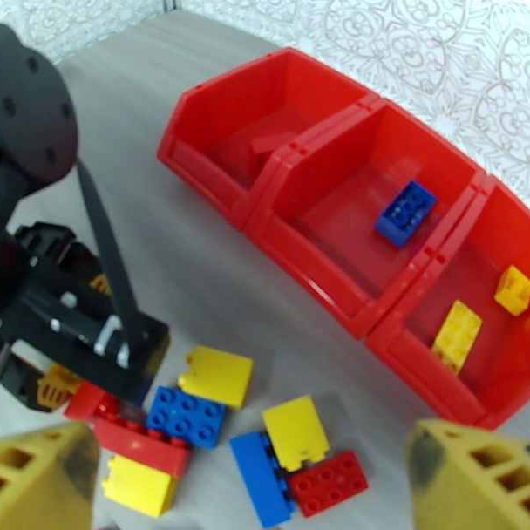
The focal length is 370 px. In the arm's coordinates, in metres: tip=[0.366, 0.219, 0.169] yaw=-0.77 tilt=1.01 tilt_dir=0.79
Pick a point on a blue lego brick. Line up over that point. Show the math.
Blue lego brick: at (265, 485)
Where the gripper would land: (257, 455)
Offset right in the picture ≈ 0.005 m
Offset up in the picture ≈ -0.019 m
Picture right, in the arm's axes = (cos(yaw), sin(yaw)) = (cos(-0.77), sin(-0.77)) = (0.718, -0.696)
Picture up, in the arm's axes = (-sin(yaw), cos(yaw)) = (0.696, 0.718)
Move = offset right * picture right + offset up * picture up = 0.005 * (0.718, -0.696) + (-0.019) * (0.696, 0.718) = (-0.010, -0.017) m
New position = tip + move = (0.366, 0.219) + (-0.010, -0.017) = (0.356, 0.202) m
Distance to move = sqrt((-0.010)^2 + (-0.017)^2) = 0.01972 m
Lined up before moving (within 0.02 m)? 0.01972 < 0.02, so yes
